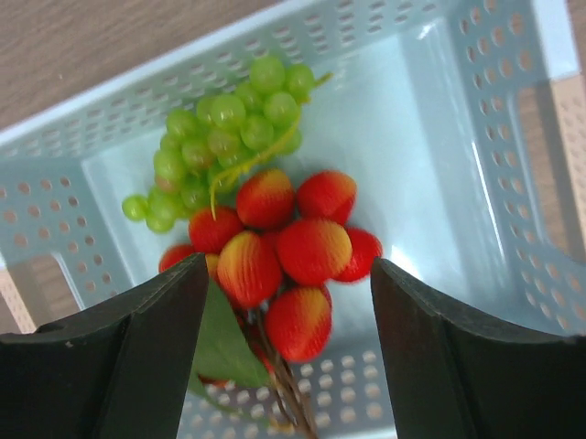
Camera distance of the spot at pixel (200,96) (cm)? Round it. 21 centimeters
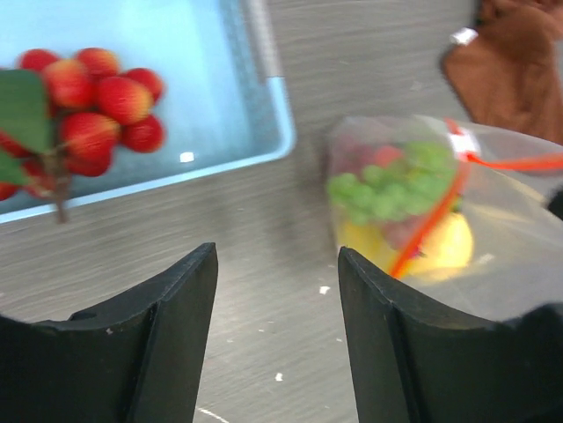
Camera distance of the spot at pixel (245,107) (cm)? Round it. 35 centimeters
